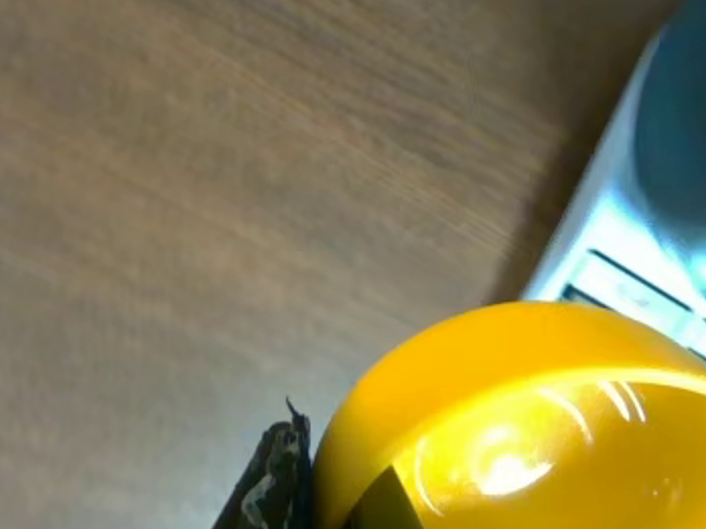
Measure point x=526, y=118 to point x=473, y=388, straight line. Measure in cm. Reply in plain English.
That's roughly 21.7 centimetres.
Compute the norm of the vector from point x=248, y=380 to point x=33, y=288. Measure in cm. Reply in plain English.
approx 8.3 centimetres
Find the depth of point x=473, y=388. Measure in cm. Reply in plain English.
Maybe 8.0 centimetres.
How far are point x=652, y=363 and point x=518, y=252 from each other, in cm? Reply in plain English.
About 20.8 centimetres, straight-line.
